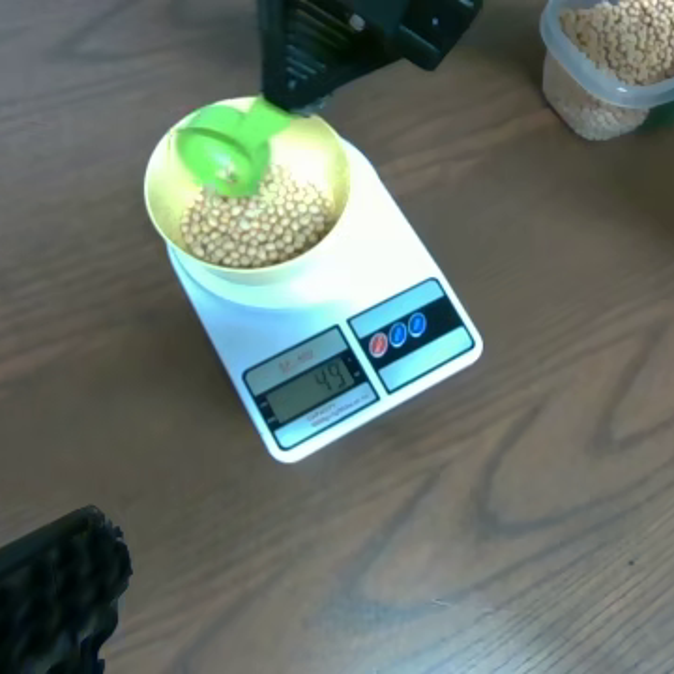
The range from the camera to the display at pixel (324, 380) is 37.3 centimeters.
In this image, the white scale at pixel (341, 343) sits on the gripper's left.
To be level with the pale yellow bowl at pixel (307, 150), the gripper must still advance 32.7 centimeters.
To reach the pale yellow bowl at pixel (307, 150), the hand has to go left.
